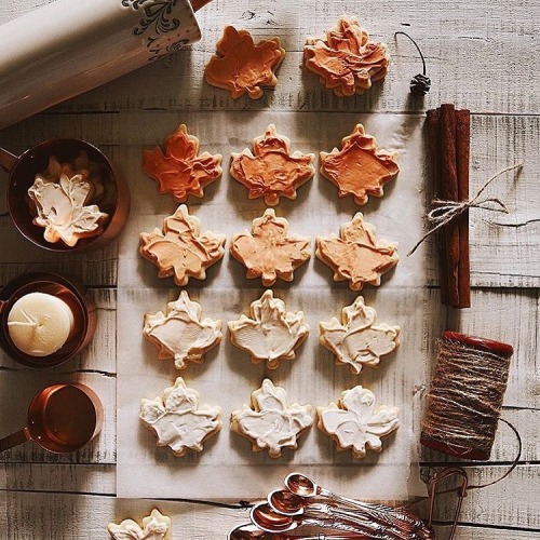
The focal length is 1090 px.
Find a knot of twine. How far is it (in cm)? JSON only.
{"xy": [462, 206], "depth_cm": 85.0}
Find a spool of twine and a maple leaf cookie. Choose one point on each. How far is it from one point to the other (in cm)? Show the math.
Spool of twine: at (466, 395), depth ≈ 82.6 cm
Maple leaf cookie: at (181, 247), depth ≈ 86.1 cm
Gap across the image ≈ 24.5 cm
Depth gap = 86.1 - 82.6 = 3.5 cm
Straight-line distance = √(gap across the image² + depth gap²) = √(24.5² + 3.5²) = 24.7 cm
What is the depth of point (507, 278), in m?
0.876
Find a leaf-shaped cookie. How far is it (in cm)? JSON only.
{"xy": [358, 421], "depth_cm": 85.9}
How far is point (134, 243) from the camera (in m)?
0.874
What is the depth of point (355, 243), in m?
0.862
